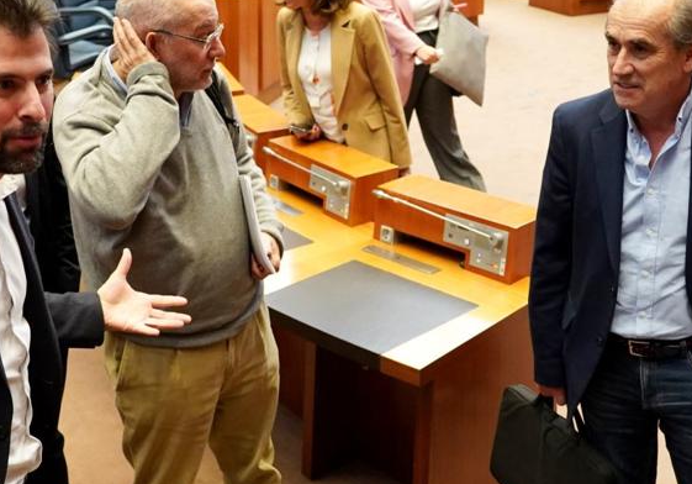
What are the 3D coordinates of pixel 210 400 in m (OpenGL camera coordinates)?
(-0.28, -0.32, -2.25)

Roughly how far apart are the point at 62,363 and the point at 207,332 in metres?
0.46

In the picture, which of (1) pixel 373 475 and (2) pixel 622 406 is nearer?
(2) pixel 622 406

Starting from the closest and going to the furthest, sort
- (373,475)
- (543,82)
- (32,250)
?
(32,250) → (373,475) → (543,82)

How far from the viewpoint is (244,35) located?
5827 mm

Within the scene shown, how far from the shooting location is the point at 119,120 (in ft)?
6.70

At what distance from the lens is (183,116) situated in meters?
2.11

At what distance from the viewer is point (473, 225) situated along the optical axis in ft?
9.36

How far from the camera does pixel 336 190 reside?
3.24m

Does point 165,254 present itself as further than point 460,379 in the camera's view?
No

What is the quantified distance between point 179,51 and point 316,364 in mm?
1346

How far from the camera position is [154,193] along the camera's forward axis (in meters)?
2.06

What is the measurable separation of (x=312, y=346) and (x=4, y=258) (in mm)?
1606

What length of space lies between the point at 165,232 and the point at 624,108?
2.92ft

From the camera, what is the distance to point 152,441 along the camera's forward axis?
225 centimetres

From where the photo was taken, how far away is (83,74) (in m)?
2.18

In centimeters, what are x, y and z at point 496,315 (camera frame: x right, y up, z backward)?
(36, -17, -264)

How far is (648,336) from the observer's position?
2.09 meters

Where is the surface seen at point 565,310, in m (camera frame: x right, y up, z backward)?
(0.44, -0.14, -2.21)

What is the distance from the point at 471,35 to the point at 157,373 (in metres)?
2.88

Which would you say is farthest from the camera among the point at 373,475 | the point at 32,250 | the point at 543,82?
the point at 543,82

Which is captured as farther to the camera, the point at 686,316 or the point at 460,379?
the point at 460,379

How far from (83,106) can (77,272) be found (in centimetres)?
88
